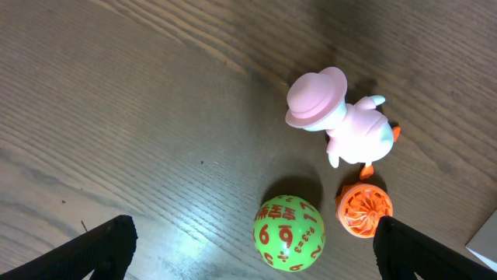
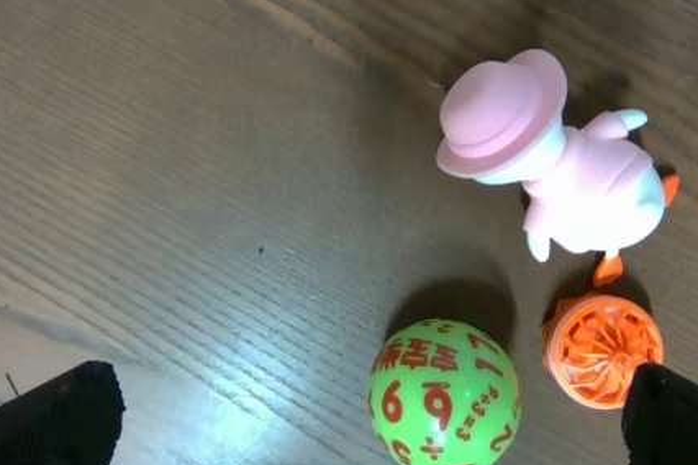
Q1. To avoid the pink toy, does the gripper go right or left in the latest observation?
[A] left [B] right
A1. A

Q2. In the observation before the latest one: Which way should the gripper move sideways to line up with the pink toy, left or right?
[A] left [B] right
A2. B

